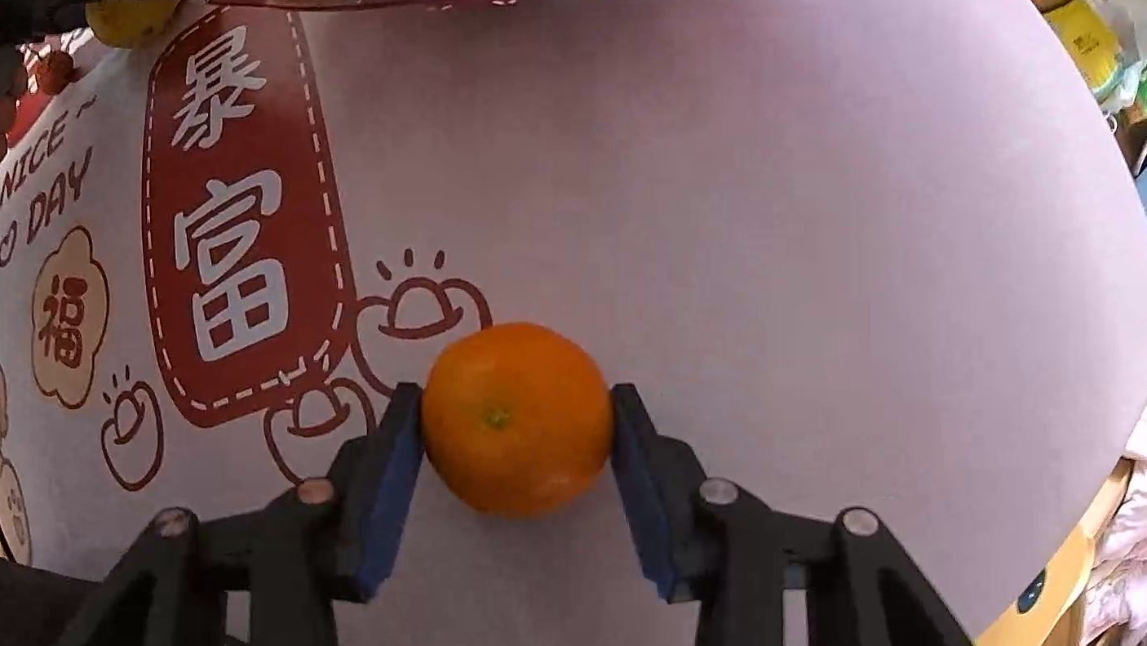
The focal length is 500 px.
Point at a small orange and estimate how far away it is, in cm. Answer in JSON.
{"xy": [515, 402], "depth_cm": 10.0}
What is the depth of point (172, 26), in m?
0.211
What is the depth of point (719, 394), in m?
0.127
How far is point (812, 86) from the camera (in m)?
0.151
